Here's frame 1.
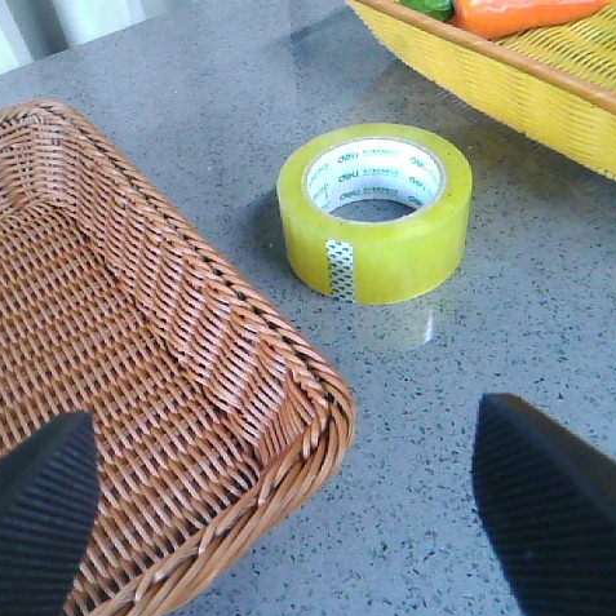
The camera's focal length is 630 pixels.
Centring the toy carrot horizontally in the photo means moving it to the left.
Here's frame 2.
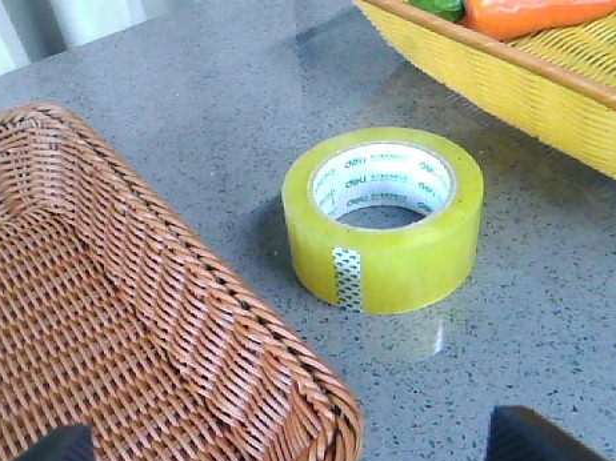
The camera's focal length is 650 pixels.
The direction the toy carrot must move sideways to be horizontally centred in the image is left.
